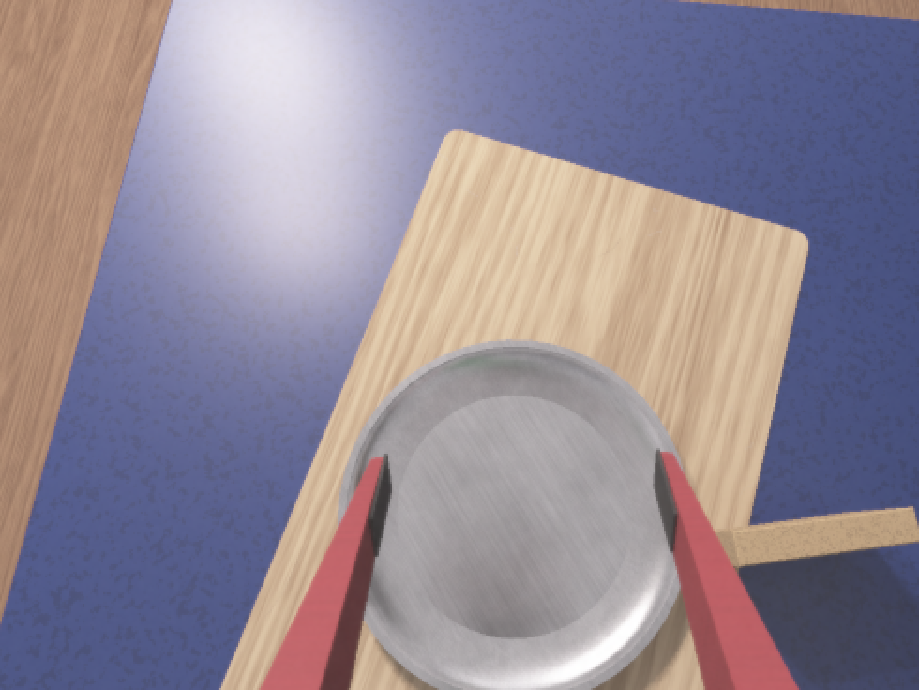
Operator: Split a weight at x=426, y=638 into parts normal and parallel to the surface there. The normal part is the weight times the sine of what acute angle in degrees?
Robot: 70
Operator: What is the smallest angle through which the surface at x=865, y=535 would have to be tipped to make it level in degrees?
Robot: 0
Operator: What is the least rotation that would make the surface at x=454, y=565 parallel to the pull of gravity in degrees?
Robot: 90
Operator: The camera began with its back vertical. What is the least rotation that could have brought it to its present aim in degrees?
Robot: 75
